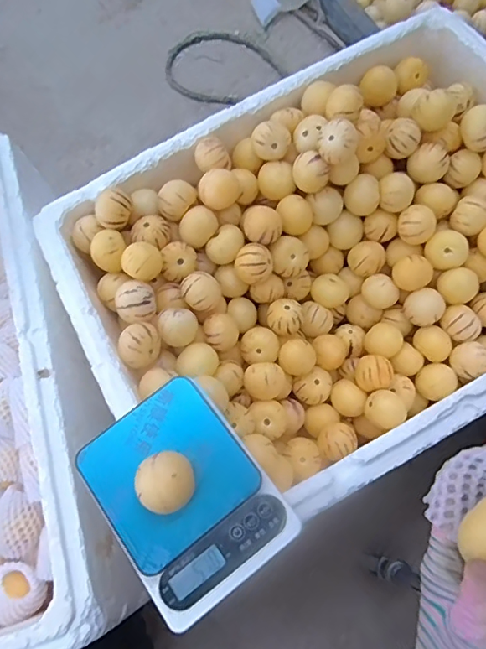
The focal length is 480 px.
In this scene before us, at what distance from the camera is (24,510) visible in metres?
0.533

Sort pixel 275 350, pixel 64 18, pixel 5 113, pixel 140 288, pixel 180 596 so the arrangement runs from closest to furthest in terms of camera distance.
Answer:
1. pixel 180 596
2. pixel 140 288
3. pixel 275 350
4. pixel 5 113
5. pixel 64 18

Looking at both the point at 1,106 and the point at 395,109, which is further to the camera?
the point at 1,106

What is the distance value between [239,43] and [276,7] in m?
0.117

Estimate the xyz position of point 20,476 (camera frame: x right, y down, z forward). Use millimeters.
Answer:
(-251, 171, 538)

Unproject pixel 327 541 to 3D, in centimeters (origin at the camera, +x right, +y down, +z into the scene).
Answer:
(12.7, 32.8, 72.2)

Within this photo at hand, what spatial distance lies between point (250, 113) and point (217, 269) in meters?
0.198

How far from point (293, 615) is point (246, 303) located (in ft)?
1.473

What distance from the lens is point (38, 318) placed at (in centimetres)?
51.6

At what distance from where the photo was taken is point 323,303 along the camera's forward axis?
618 millimetres

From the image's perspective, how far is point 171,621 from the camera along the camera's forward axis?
0.379m

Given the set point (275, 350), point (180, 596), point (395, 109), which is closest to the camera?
point (180, 596)

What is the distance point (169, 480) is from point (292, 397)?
260mm

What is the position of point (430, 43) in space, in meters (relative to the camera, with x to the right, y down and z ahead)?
(0.249, -0.374, 0.636)

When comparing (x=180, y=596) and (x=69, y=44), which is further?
(x=69, y=44)

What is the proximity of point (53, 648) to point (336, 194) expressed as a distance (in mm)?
545

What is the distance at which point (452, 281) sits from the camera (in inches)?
22.99

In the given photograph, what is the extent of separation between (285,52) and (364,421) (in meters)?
0.902

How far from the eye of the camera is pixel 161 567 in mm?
379

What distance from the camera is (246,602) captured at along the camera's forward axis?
67.5cm

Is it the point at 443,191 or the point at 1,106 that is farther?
the point at 1,106

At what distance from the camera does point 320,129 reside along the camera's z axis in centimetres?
55.3

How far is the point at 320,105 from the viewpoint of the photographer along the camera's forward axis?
596 mm
